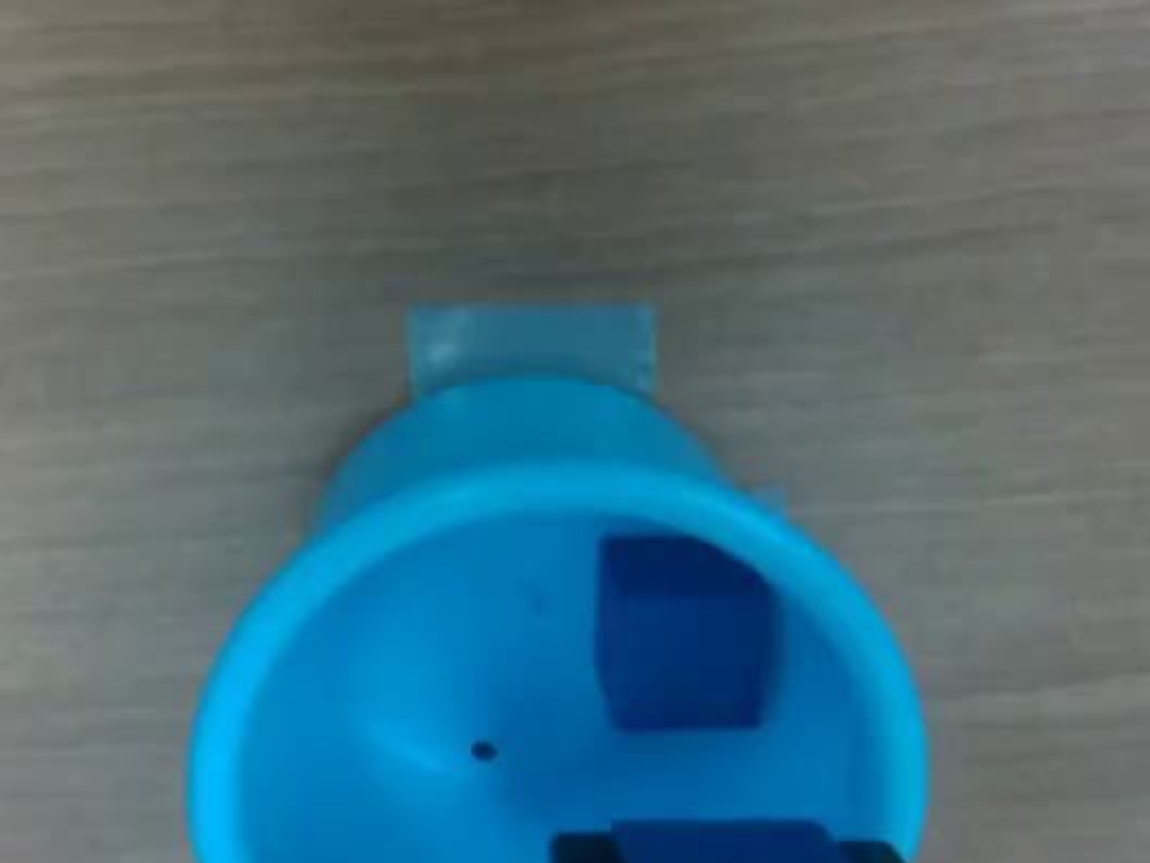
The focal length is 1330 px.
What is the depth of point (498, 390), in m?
0.228
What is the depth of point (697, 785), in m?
0.237
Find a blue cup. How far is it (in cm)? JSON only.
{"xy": [401, 723], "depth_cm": 25.4}
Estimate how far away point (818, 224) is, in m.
0.232
